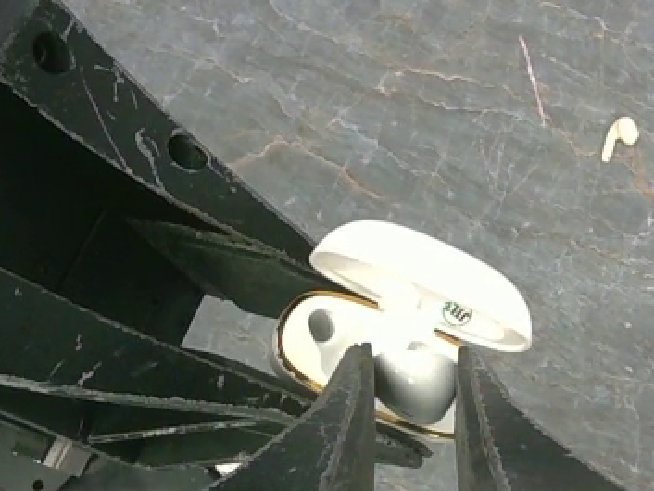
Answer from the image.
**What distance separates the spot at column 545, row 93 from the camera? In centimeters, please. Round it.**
The spot at column 545, row 93 lies at roughly 46cm from the camera.

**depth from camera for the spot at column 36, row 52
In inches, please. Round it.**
From the viewpoint of this photo, the spot at column 36, row 52 is 6in away.

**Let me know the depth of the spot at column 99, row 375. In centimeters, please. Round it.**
The distance from the camera to the spot at column 99, row 375 is 15cm.

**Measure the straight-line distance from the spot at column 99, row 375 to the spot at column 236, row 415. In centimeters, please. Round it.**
The spot at column 99, row 375 and the spot at column 236, row 415 sit about 3cm from each other.

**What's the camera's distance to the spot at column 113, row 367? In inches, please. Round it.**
The distance from the camera to the spot at column 113, row 367 is 6in.

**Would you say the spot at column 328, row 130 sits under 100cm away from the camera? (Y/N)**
Y.

